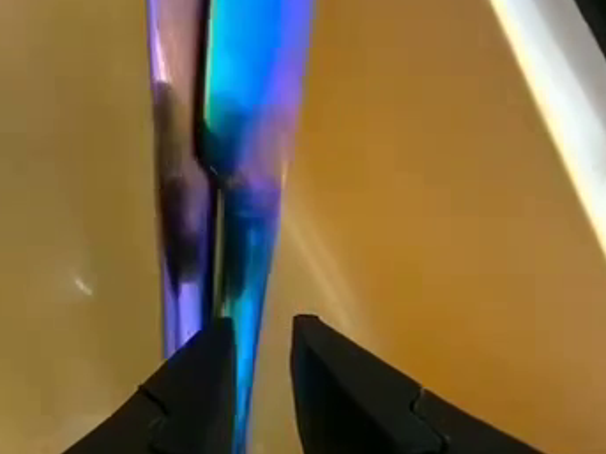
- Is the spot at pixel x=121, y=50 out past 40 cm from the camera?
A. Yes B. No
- B.
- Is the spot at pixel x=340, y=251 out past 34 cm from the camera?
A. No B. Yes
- A.
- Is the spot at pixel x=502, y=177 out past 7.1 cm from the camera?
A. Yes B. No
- A.
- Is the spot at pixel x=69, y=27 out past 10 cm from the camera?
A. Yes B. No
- A.
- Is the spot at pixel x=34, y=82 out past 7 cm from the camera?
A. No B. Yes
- B.
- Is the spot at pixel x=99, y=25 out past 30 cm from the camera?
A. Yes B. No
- B.
